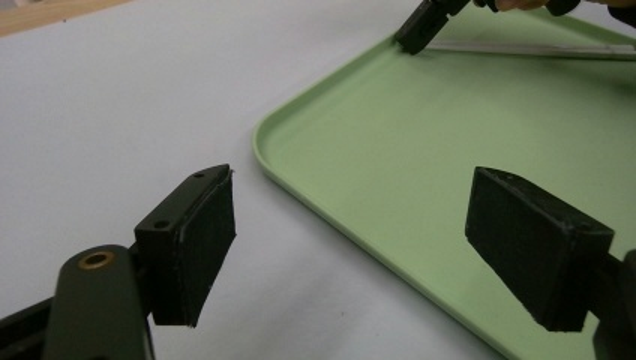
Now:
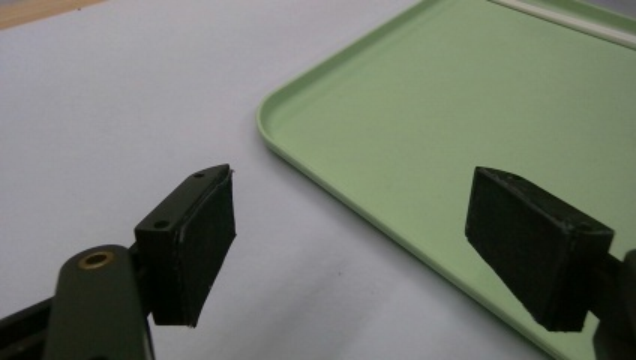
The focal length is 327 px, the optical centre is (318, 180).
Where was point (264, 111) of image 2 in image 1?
[261, 133]
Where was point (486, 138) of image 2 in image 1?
[488, 163]
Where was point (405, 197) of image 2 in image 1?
[407, 226]
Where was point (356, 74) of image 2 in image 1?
[355, 93]
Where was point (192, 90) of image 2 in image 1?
[185, 108]
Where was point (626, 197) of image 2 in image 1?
[629, 226]
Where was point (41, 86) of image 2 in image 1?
[24, 102]
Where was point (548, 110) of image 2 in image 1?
[549, 133]
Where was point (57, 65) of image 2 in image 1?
[42, 79]
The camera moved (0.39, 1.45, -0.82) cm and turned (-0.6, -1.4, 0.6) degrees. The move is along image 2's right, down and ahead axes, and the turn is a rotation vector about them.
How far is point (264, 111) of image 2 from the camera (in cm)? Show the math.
In image 1: (261, 133)
Lens distortion: small
Corrected for the turn = (261, 133) rotated by (0.6, 1.4, -0.6) degrees = (269, 130)
Shift in y = 130 - 111 = 19 px
Pixels from centre = 130 - 180 = -50 px
Depth = (focal length * move down - pixels from centre * move ahead) / shift = (327 * 1.45 - (-50) * (-0.82)) / 19 = (474.15 - 41) / 19 = 433.15 / 19 = 22.8 cm
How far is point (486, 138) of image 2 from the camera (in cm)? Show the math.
In image 1: (488, 163)
Lens distortion: small
Corrected for the turn = (488, 163) rotated by (0.6, 1.4, -0.6) degrees = (498, 157)
Shift in y = 157 - 138 = 19 px
Pixels from centre = 157 - 180 = -23 px
Depth = (focal length * move down - pixels from centre * move ahead) / shift = (327 * 1.45 - (-23) * (-0.82)) / 19 = (474.15 - 18.86) / 19 = 455.29 / 19 = 24.0 cm
